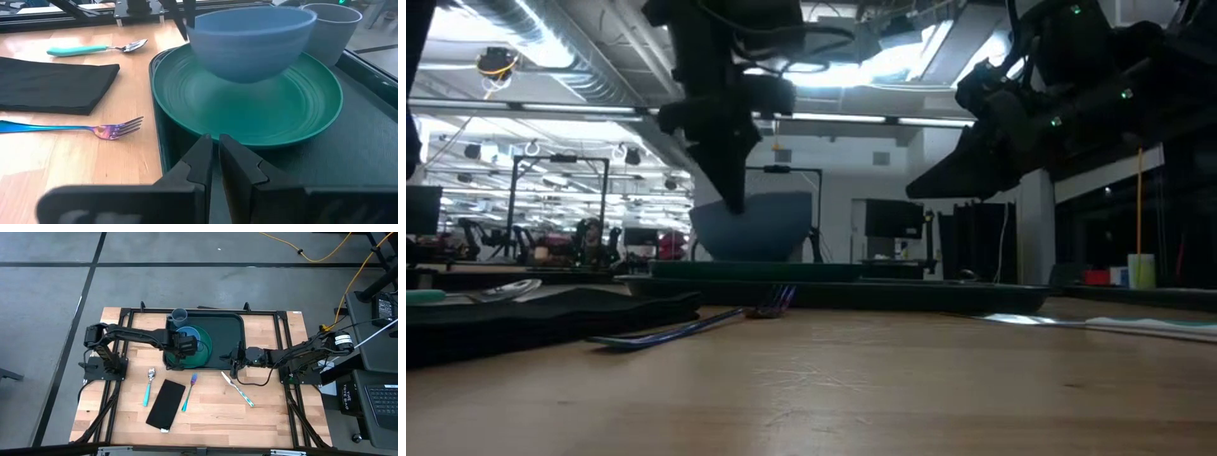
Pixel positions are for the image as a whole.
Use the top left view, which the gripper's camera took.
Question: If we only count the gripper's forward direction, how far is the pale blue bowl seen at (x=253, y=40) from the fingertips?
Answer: About 0.114 meters, forward only.

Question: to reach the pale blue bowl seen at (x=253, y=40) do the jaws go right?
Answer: Yes

